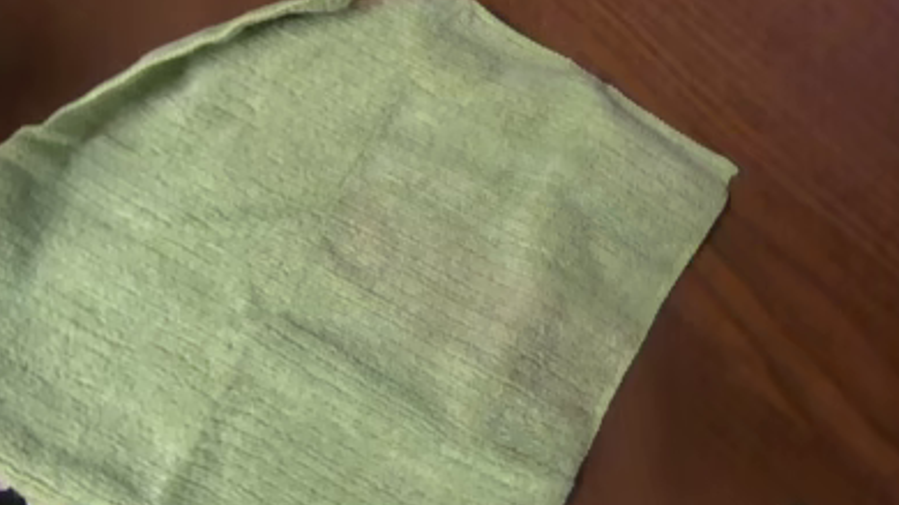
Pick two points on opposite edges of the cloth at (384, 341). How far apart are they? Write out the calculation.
Physical size ≈ 27.9 cm
Endpoints: (51, 115), (574, 470)
Apparent size = √((574 - 51)² + (470 - 115)²) = 632 px
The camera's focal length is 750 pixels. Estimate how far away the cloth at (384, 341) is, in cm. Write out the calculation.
Depth = focal length × physical size / apparent size = 750 × 27.9 / 632 = 33.1 cm
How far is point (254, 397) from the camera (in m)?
0.327
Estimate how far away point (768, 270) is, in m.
0.330
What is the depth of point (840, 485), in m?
0.314
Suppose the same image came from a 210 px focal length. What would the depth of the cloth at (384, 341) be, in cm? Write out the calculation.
Depth = focal length × physical size / apparent size = 210 × 27.9 / 632 = 9.3 cm
